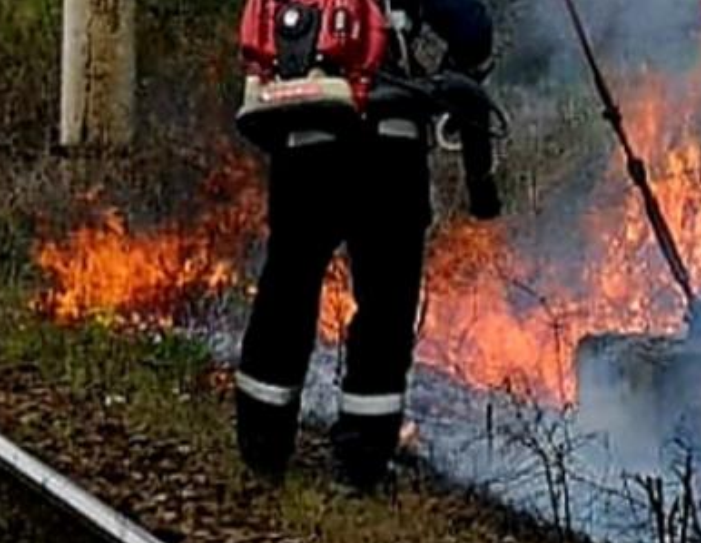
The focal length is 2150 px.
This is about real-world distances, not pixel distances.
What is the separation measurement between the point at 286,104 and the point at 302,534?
135 centimetres

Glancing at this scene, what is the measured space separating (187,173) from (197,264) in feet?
5.06

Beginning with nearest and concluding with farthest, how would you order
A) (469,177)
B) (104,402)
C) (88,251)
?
(469,177), (104,402), (88,251)

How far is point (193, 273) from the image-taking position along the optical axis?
10620mm

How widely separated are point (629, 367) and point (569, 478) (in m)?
0.86

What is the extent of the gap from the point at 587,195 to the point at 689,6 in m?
1.68

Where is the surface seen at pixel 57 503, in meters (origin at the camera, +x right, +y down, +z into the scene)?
(-0.86, 0.68, 6.38)

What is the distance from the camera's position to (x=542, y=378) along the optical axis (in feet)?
30.3

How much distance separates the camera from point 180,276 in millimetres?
10625

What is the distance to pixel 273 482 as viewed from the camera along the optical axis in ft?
23.9

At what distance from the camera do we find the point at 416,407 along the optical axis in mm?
8882

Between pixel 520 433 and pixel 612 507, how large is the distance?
2.16ft

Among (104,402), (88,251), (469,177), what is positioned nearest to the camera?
(469,177)

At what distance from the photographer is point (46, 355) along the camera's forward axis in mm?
9098

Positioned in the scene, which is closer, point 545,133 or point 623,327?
point 623,327

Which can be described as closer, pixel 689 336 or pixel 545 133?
pixel 689 336

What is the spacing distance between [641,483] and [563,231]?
3.56 meters

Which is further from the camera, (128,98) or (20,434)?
(128,98)

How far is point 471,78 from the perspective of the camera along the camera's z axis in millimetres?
6825

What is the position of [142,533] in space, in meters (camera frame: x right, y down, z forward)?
(-0.58, 0.74, 6.14)

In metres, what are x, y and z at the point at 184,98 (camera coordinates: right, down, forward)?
(-1.06, -1.11, 13.83)

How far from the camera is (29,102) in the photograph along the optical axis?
15.1m

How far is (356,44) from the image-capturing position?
6.68 m
